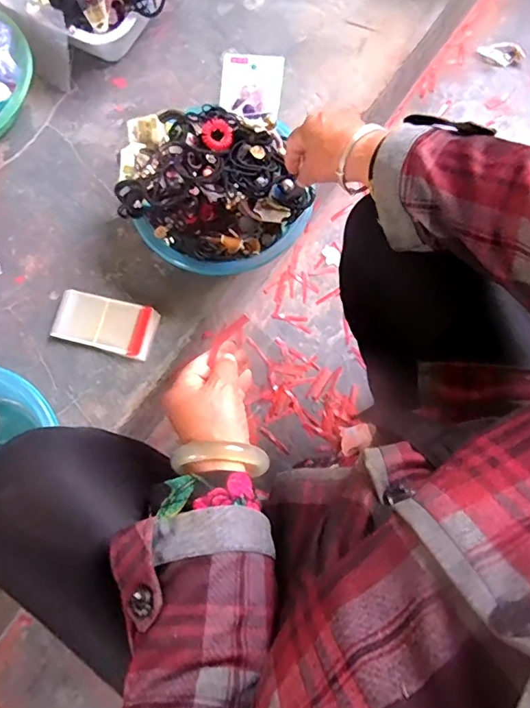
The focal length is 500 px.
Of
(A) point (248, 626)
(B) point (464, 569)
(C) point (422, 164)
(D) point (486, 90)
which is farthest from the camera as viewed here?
(D) point (486, 90)

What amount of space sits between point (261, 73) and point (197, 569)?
0.561 meters

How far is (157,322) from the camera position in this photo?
647 millimetres

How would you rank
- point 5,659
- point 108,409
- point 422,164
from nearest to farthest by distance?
point 422,164 → point 108,409 → point 5,659

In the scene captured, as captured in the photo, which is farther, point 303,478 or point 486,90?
point 486,90

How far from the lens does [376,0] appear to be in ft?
2.389

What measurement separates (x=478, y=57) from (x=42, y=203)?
0.865 metres

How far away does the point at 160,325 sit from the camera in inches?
25.52

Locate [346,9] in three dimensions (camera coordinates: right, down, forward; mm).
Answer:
(125, -532, 731)

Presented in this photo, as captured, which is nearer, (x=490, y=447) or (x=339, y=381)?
(x=490, y=447)

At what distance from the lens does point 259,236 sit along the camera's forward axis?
0.604 m

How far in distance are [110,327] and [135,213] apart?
0.151m

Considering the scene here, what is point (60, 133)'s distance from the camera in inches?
27.42

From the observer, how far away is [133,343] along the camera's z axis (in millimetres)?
635

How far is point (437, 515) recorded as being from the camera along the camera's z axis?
23.5 cm

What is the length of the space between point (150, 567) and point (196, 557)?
0.099 feet

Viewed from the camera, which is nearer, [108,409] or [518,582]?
[518,582]

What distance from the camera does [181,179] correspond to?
0.553m

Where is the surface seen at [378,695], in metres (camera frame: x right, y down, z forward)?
(0.043, 0.128, 0.201)

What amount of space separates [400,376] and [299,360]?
0.331 m

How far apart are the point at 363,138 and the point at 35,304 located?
466 millimetres

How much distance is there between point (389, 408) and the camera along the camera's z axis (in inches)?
20.26

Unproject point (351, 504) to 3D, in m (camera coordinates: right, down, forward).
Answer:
(0.055, 0.095, 0.327)
